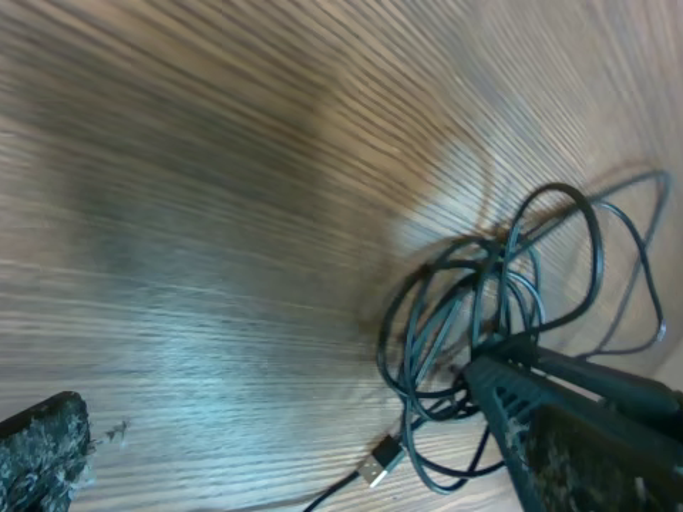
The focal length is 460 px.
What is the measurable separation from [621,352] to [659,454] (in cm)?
45.1

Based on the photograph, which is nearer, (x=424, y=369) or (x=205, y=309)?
(x=205, y=309)

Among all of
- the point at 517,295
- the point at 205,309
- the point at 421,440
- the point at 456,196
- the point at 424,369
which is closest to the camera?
the point at 205,309

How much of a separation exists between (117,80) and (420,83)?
9.4 centimetres

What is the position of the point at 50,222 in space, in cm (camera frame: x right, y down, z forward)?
(-6.7, -0.8, 10.1)

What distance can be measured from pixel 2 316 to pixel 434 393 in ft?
0.716

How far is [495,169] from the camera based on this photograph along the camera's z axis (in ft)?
0.667

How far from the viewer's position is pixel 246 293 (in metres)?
0.149

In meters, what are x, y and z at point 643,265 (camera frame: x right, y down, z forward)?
(0.271, 0.008, 0.427)

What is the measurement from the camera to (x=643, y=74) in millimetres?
245

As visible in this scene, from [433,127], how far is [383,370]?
11.9cm

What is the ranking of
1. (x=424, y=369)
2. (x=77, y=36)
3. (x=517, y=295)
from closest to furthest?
(x=77, y=36), (x=424, y=369), (x=517, y=295)

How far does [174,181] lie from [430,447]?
28.0 centimetres

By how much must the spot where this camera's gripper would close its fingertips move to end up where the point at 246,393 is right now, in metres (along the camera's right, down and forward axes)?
(-0.030, 0.018, 0.079)

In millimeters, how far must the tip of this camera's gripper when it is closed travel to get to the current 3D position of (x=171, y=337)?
64

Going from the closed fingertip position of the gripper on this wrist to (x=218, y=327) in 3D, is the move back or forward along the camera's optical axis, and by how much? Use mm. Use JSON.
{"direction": "forward", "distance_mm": 54}

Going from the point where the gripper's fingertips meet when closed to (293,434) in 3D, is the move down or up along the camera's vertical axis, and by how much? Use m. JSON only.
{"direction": "down", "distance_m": 0.047}

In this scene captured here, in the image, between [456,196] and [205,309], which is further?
[456,196]

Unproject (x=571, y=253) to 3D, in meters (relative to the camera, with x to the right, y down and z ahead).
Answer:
(0.148, -0.001, 0.307)

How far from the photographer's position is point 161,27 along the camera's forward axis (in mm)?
97

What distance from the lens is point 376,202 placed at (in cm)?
16.6

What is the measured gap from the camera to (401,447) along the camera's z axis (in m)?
0.279

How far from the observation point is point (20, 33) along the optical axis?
0.082 meters

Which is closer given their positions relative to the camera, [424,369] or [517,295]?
[424,369]

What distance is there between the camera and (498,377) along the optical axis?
0.199 meters

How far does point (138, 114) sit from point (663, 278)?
0.552m

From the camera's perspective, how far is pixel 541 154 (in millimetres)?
220
